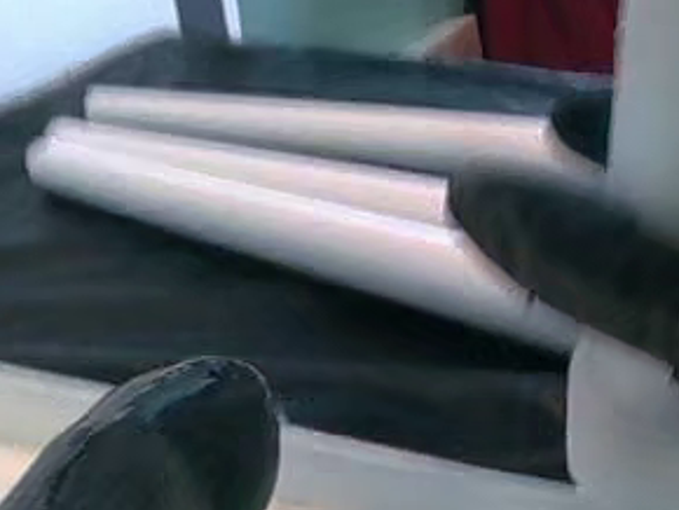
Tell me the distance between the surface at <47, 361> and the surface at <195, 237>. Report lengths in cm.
Close to 9.6 centimeters.
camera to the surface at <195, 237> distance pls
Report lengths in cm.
It's roughly 44.4 centimeters from the lens.
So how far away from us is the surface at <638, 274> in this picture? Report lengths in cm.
Somewhere near 17.3 centimeters.
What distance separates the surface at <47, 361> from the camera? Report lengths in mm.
373 millimeters, roughly.
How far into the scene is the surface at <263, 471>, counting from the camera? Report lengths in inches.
Somewhere near 3.7 inches.
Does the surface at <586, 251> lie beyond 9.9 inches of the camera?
no
